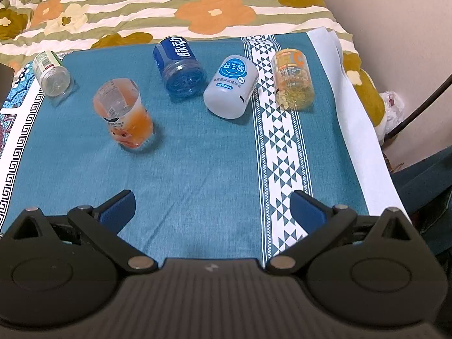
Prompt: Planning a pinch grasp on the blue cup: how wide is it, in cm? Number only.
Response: 5.6

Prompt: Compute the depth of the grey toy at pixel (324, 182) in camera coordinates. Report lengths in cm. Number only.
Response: No grey toy in this image.

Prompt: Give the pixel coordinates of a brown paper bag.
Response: No brown paper bag in this image.

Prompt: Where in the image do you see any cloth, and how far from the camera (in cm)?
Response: (208, 163), 31.5 cm

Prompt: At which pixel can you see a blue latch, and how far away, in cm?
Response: Not in the image.

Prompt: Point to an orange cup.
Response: (125, 116)

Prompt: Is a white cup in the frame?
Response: Yes.

